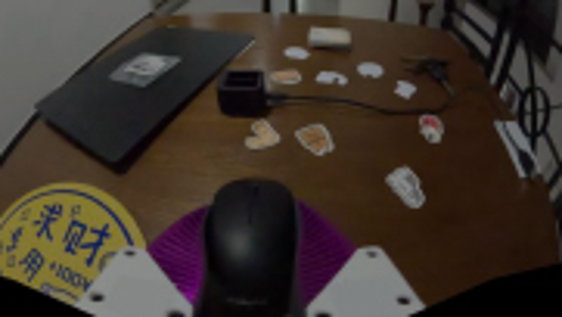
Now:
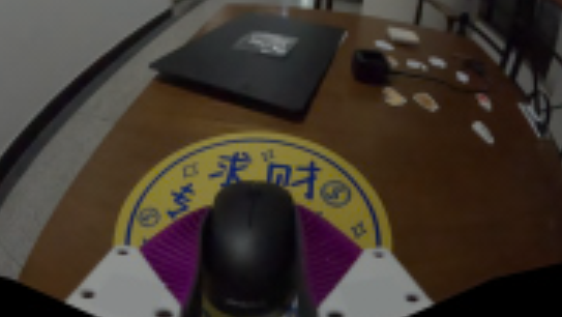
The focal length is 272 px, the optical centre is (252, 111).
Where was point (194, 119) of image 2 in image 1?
[44, 164]
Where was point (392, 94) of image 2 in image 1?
[260, 130]
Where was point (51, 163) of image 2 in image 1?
hidden
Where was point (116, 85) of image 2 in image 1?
hidden
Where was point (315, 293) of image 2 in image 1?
on the gripper
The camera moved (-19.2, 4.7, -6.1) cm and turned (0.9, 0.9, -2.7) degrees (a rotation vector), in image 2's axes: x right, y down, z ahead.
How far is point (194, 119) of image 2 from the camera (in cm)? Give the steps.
Match in image 1: (44, 164)
Lens distortion: too large to triangulate
Depth by eye: about 30.7 cm
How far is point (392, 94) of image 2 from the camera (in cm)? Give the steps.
Match in image 1: (260, 130)
Lens distortion: too large to triangulate
Depth by eye: about 34.1 cm
